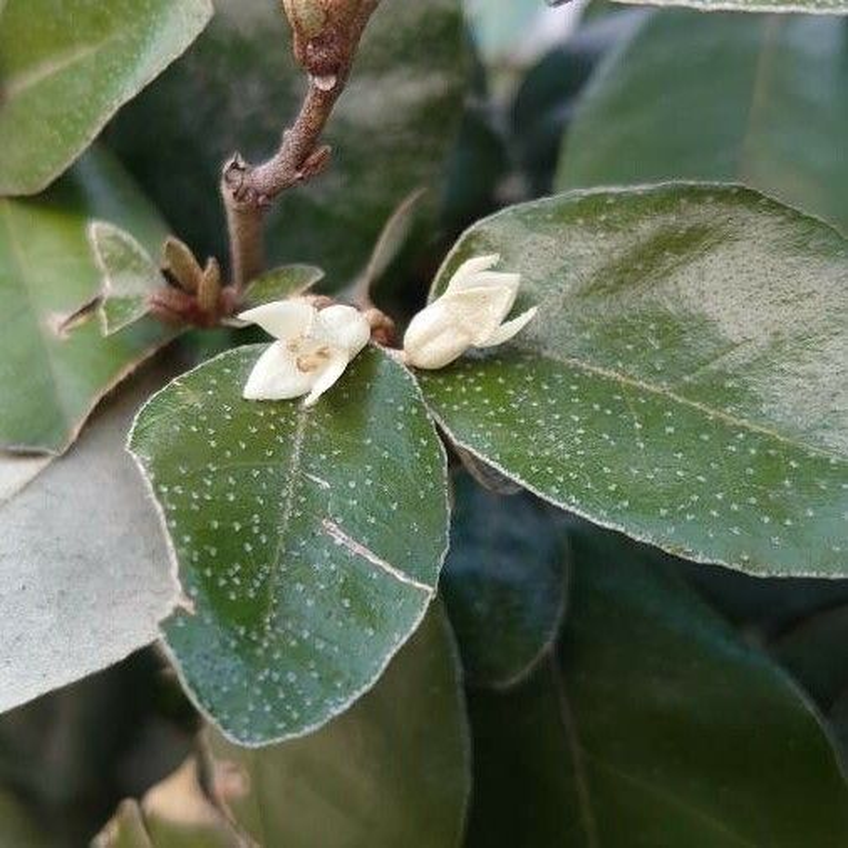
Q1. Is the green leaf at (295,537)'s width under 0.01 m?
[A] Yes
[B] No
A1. [B]

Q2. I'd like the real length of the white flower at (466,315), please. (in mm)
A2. 14 mm

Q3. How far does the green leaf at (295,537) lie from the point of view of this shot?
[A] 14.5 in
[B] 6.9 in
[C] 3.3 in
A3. [B]

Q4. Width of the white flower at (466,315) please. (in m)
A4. 0.007 m

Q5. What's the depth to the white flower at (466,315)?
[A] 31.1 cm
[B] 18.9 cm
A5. [B]

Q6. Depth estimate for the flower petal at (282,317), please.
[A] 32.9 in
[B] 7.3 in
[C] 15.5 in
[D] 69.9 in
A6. [B]

